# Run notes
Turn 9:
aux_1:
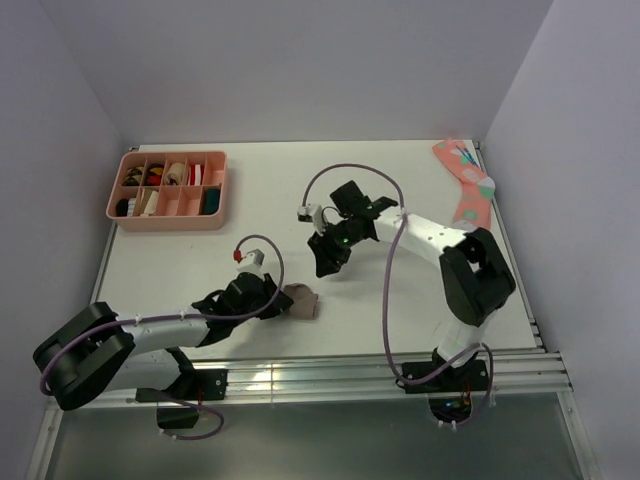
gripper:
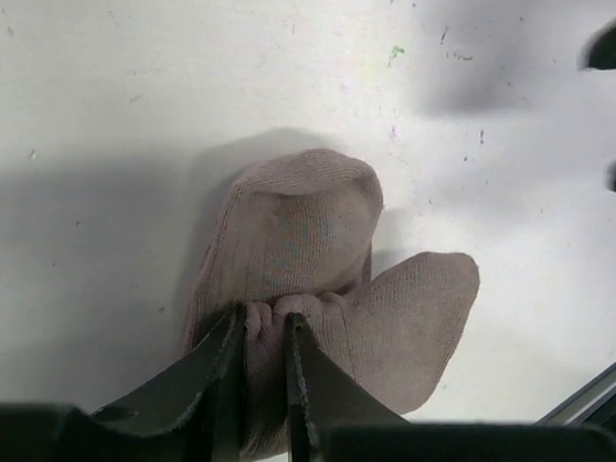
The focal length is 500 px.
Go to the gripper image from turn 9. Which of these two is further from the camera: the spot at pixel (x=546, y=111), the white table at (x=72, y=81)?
The spot at pixel (x=546, y=111)

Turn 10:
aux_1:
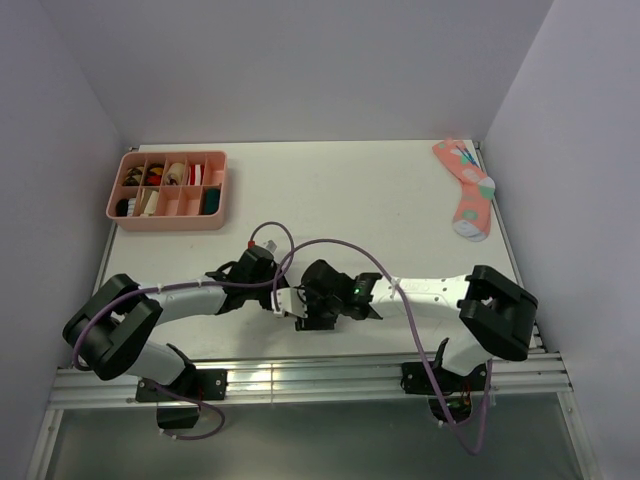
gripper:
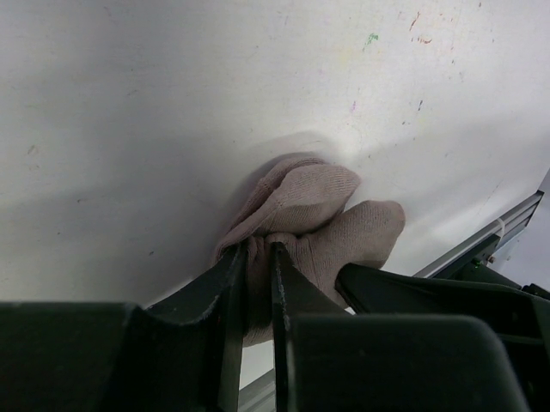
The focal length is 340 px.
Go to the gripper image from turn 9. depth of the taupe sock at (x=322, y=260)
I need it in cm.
About 15.8 cm

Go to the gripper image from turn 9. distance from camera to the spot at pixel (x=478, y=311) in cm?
About 25.7 cm

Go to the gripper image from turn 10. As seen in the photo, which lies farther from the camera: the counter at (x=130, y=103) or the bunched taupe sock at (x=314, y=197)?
The bunched taupe sock

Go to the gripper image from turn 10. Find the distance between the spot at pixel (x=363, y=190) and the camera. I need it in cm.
About 20.4 cm

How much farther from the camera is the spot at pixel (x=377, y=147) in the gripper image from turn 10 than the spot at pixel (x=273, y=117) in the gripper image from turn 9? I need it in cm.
2.7 cm

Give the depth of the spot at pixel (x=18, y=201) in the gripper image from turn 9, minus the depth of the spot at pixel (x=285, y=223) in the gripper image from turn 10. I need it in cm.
-3.3 cm

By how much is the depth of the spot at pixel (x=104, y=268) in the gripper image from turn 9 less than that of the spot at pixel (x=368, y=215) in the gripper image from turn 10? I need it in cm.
2.8 cm

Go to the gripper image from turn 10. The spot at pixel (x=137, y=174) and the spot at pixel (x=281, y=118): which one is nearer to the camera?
The spot at pixel (x=137, y=174)

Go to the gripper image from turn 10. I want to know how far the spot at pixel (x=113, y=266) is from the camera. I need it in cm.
About 12.1 cm

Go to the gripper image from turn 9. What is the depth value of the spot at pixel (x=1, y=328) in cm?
About 11.8 cm

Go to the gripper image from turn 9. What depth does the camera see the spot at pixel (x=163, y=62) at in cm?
About 13.9 cm

